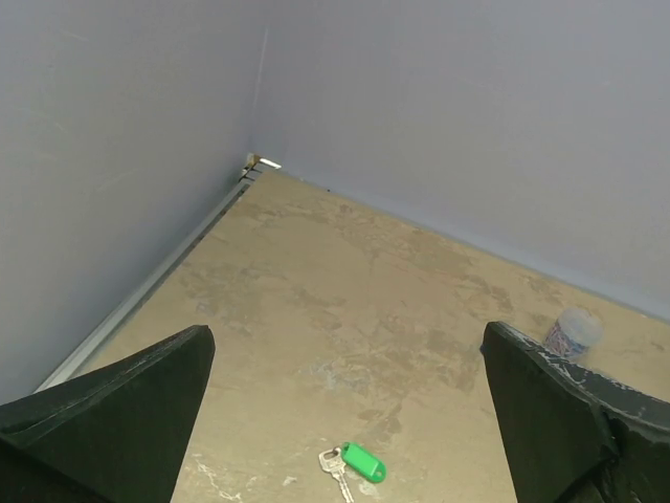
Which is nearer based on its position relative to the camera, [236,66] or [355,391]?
[355,391]

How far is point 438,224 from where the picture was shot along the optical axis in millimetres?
763

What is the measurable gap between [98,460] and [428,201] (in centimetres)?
70.5

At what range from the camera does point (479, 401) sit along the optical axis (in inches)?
20.20

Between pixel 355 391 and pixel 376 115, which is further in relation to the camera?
pixel 376 115

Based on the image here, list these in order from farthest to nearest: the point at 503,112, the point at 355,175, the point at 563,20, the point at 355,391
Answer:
1. the point at 355,175
2. the point at 503,112
3. the point at 563,20
4. the point at 355,391

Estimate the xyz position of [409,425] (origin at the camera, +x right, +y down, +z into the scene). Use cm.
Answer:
(8.0, 18.5, 47.0)

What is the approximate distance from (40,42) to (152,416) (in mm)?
304

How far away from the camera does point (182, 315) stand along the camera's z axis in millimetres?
509

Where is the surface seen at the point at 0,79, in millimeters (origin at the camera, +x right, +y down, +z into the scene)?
(-203, -105, 291)

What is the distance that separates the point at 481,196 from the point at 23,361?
0.62 m

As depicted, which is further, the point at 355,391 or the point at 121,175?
the point at 355,391

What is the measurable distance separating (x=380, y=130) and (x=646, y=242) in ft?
1.52

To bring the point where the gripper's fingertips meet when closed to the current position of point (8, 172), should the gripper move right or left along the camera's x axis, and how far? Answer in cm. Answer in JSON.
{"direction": "left", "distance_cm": 22.5}

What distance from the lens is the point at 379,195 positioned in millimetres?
772

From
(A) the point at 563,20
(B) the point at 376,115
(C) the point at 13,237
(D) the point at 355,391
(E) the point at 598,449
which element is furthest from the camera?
(B) the point at 376,115

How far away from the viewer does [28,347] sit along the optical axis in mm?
408

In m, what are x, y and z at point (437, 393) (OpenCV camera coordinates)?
(0.118, 0.163, 0.509)

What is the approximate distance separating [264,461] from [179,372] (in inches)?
12.97

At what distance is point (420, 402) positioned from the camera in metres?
0.49

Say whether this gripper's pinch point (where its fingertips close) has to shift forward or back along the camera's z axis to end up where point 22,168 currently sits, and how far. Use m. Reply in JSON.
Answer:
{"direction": "forward", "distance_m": 0.184}

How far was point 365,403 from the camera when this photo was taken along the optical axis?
1.566ft

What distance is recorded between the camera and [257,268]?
591 millimetres

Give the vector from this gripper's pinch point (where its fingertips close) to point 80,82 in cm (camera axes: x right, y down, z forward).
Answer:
(-19.5, -15.3, 20.5)

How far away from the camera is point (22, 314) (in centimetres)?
38.6

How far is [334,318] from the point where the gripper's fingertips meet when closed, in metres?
0.41

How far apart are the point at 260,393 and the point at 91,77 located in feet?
1.03
